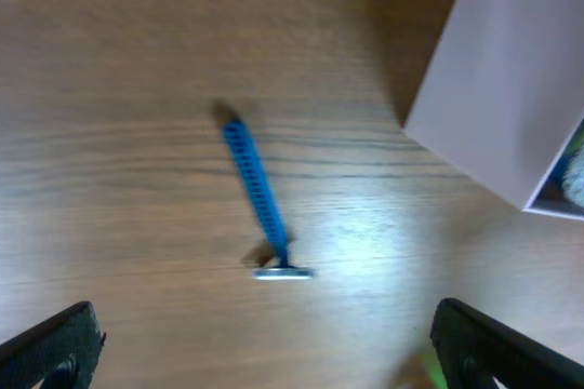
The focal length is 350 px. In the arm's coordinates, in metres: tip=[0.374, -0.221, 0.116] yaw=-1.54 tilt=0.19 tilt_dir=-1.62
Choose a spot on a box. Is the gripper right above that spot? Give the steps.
Box: pixel (522, 64)
Spot straight below the gripper: (232, 160)
Gap right in the image ≈ 0.118 m
Gap up in the image ≈ 0.057 m
Image right, in the arm's axes = (cos(yaw), sin(yaw)) = (cos(-1.54), sin(-1.54)) = (0.031, -1.000)
Image up, in the arm's axes = (-sin(yaw), cos(yaw)) = (1.000, 0.031)
Move = gap right × image right + gap up × image up = 0.118 × (0.031, -1.000) + 0.057 × (1.000, 0.031) = (0.061, -0.116) m
New position = tip + move = (0.374, -0.221) + (0.061, -0.116) = (0.435, -0.337) m
Length of the move = √(0.061² + (-0.116)²) = 0.131 m
Lined up (within 0.02 m)? 0.131 ≥ 0.02, so no
